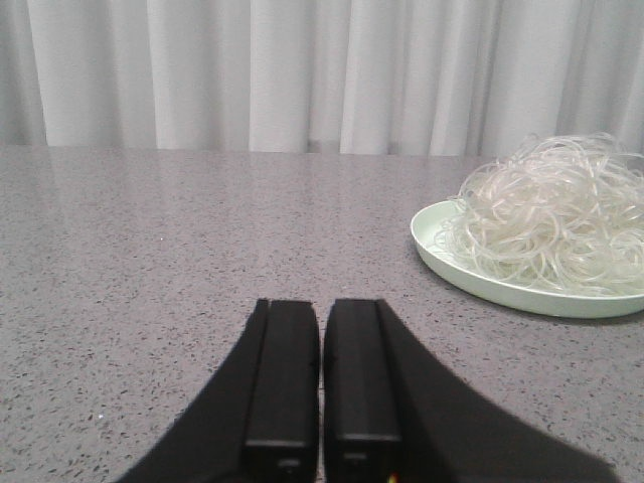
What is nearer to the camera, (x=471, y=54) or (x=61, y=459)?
(x=61, y=459)

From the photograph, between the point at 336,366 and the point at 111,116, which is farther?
the point at 111,116

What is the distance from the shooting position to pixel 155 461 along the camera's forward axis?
0.209 ft

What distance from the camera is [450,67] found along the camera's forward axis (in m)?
0.669

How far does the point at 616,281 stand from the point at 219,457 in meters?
0.321

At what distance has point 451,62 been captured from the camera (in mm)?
666

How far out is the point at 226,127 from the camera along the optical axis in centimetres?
72.7

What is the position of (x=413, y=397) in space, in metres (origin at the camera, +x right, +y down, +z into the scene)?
(0.014, 0.027, 0.075)

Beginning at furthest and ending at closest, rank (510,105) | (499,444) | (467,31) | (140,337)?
(510,105) → (467,31) → (140,337) → (499,444)

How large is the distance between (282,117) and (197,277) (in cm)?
39.6

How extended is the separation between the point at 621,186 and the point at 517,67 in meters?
0.400

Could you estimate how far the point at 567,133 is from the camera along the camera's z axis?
73.5cm

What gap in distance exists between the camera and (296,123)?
2.297 feet

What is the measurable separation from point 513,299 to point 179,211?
30.1 centimetres

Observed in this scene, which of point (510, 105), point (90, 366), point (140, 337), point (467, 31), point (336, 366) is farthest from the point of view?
point (510, 105)

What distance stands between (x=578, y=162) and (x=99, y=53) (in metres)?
0.622

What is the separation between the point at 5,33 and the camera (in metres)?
0.657

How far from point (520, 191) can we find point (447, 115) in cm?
38.7

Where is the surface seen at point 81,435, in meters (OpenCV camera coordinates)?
(-0.101, 0.090, 0.208)

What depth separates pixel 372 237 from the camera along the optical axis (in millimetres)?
415

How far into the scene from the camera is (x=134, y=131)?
0.735 metres

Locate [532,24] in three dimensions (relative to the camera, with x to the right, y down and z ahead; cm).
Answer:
(27.7, -25.7, 65.7)

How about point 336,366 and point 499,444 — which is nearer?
point 499,444
